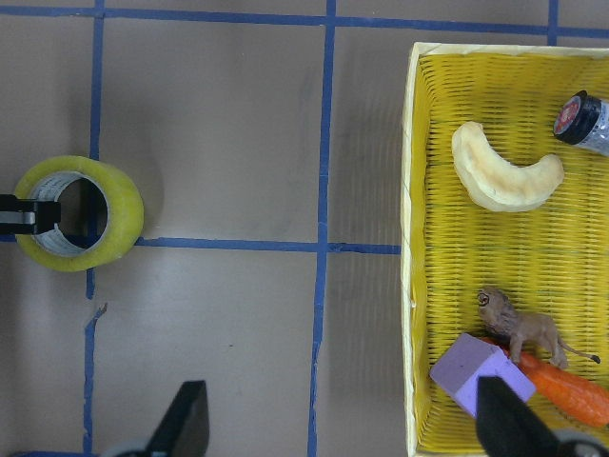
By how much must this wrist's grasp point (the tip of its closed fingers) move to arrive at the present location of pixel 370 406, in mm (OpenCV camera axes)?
(56, 128, 306)

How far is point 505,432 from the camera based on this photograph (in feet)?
0.41

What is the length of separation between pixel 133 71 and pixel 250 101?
0.12 m

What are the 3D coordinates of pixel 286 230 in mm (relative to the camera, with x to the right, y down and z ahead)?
(-20, 1, 459)

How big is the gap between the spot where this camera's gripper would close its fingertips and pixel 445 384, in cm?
29.5

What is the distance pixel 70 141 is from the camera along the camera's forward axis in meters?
0.46

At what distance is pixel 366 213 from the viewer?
458 millimetres

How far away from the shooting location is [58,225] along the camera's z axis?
0.46 meters

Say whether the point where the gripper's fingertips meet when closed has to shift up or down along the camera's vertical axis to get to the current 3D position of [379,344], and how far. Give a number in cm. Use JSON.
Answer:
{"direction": "down", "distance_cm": 6.2}

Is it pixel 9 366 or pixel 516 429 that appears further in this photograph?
pixel 9 366

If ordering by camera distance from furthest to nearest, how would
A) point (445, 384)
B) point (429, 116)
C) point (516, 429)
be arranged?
point (429, 116)
point (445, 384)
point (516, 429)

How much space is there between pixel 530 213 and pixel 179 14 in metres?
0.41

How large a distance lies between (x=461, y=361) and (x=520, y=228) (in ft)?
0.49

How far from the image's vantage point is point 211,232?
460 mm

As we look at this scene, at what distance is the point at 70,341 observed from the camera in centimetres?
46.5

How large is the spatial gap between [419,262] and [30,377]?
42.1 cm

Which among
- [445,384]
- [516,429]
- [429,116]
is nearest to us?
[516,429]

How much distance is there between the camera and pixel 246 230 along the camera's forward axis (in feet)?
1.51

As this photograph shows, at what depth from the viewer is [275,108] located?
17.88 inches

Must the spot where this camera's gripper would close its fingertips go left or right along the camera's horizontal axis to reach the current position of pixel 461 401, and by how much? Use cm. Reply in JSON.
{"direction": "right", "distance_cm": 12.7}

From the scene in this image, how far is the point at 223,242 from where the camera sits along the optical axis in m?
0.46

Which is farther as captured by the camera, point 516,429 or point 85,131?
point 85,131

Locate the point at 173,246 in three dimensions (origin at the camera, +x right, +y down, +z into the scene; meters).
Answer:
(-0.137, 0.017, 0.460)

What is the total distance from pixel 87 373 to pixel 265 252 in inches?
9.01

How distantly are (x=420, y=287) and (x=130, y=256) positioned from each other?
0.30m

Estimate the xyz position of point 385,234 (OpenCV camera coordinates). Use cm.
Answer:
(8.3, 0.5, 45.9)

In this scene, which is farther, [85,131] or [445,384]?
[85,131]
